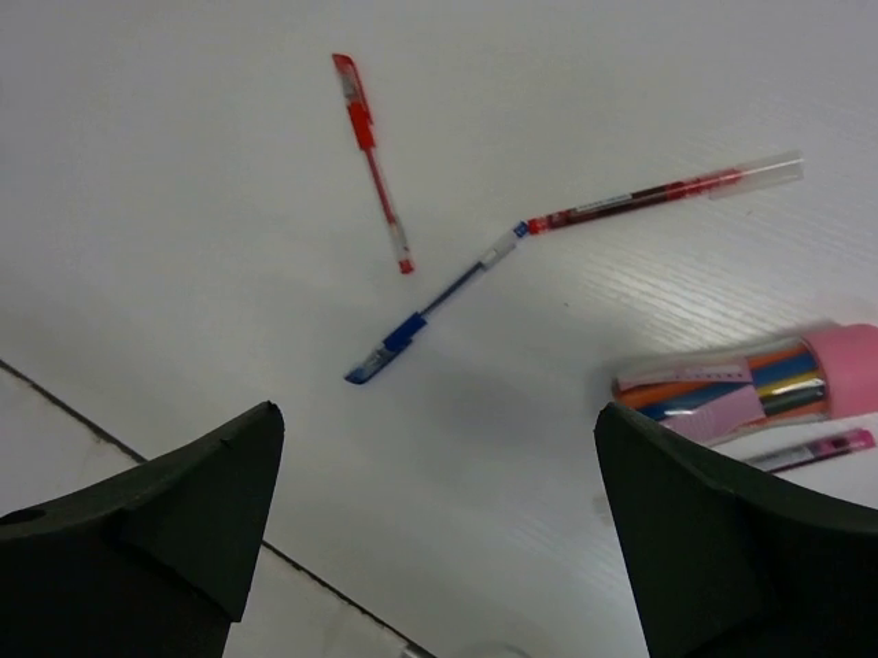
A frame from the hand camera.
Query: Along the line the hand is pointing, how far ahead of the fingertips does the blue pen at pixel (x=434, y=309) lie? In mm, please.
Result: 149 mm.
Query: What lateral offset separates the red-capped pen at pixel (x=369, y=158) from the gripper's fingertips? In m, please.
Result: Left 0.05 m.
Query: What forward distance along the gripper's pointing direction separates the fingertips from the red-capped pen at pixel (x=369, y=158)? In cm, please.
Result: 23 cm.
